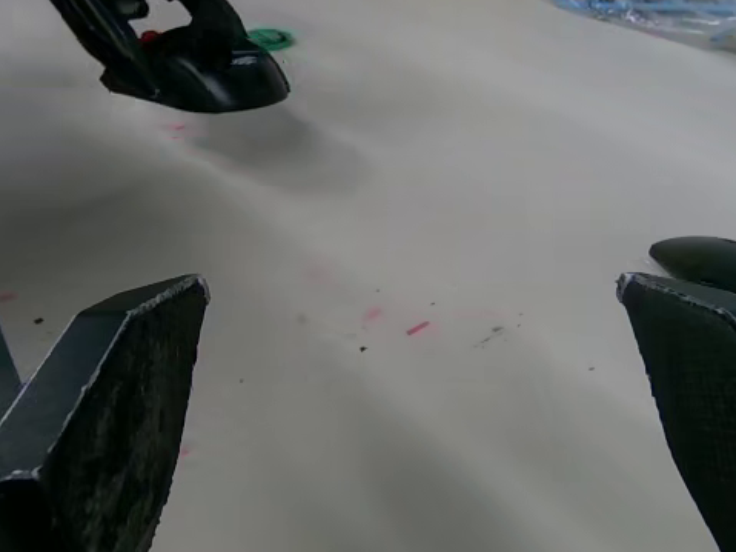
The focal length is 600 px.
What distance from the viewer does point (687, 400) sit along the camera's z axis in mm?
83

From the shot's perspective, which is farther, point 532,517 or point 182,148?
point 182,148

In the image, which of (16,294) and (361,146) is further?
(361,146)

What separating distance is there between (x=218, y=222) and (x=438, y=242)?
0.11 m

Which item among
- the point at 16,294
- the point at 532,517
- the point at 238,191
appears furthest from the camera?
the point at 238,191

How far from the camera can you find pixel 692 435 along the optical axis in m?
0.08

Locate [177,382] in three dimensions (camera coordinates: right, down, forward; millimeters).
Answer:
(-28, 15, 88)

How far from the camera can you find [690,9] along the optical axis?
542 mm

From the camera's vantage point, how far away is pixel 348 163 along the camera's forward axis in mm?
343

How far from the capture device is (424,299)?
0.836 ft

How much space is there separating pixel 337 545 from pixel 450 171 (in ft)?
0.73

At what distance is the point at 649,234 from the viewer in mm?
297

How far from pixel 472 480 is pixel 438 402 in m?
0.03

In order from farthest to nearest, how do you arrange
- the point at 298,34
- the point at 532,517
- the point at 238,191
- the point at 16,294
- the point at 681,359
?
the point at 298,34 > the point at 238,191 > the point at 16,294 > the point at 532,517 > the point at 681,359

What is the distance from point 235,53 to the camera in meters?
0.30

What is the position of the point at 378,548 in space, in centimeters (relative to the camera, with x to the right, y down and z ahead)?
(0.3, 7.6, 17.1)

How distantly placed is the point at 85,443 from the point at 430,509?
139 mm

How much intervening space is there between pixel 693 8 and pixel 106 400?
635mm

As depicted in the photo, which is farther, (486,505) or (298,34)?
(298,34)

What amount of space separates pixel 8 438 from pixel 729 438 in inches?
3.20

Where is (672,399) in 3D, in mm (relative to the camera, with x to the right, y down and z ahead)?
(44, 18, 87)

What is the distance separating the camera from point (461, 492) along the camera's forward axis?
0.18 m

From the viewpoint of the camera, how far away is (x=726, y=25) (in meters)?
0.52
